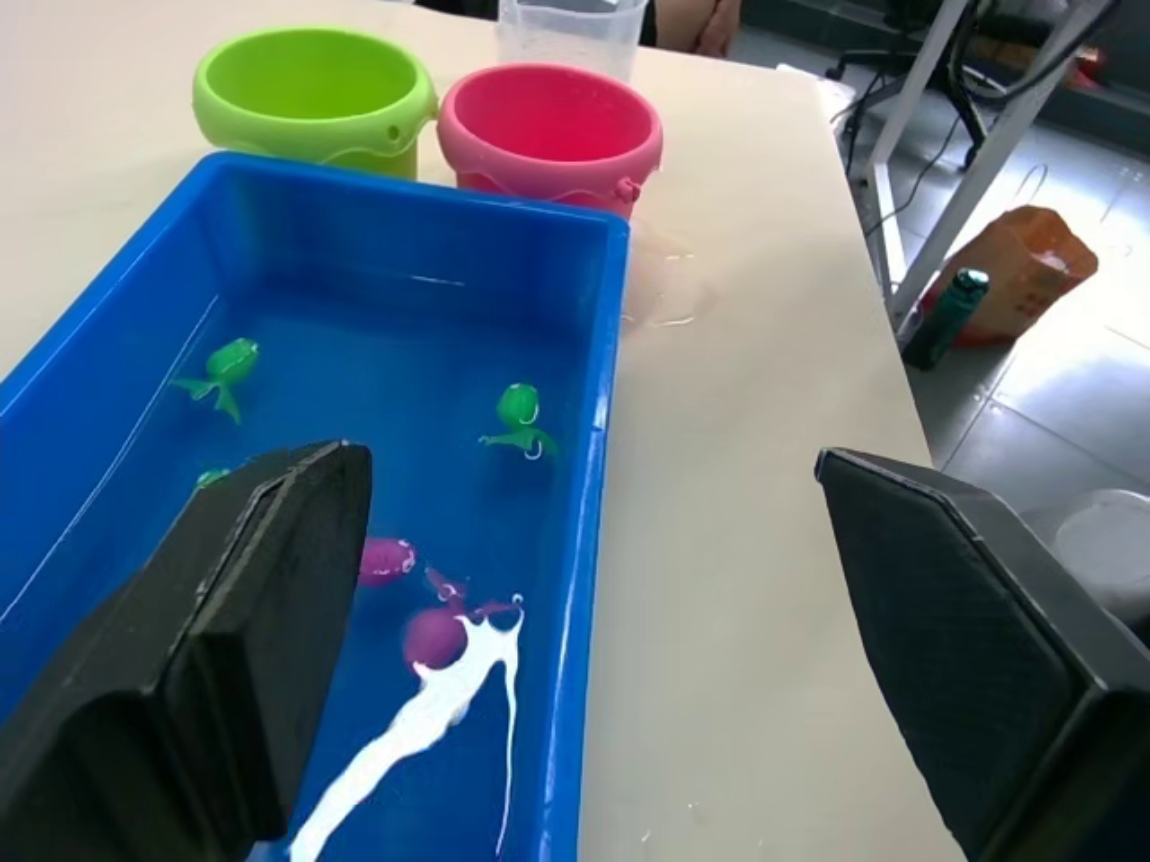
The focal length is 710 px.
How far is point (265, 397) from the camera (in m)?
0.30
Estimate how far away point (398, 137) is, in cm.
34.8
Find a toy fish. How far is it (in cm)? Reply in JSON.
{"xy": [234, 360], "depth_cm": 29.9}
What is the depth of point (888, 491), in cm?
8.1
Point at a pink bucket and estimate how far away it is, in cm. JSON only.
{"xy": [529, 130], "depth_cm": 40.5}
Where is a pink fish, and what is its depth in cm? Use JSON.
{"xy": [389, 557], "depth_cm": 25.3}
